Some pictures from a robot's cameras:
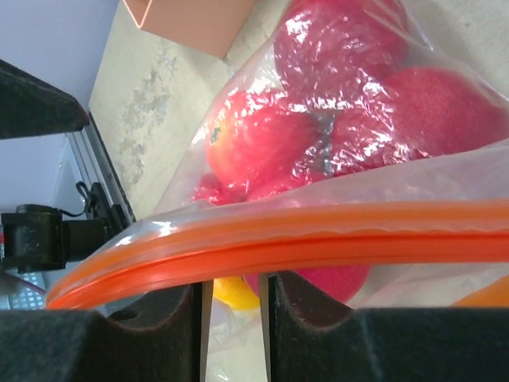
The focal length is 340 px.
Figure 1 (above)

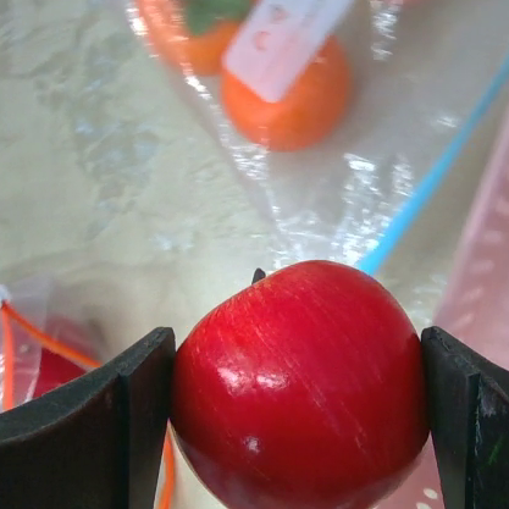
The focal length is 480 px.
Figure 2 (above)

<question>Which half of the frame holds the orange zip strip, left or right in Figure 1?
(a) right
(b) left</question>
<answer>a</answer>
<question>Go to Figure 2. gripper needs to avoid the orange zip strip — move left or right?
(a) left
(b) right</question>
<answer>b</answer>
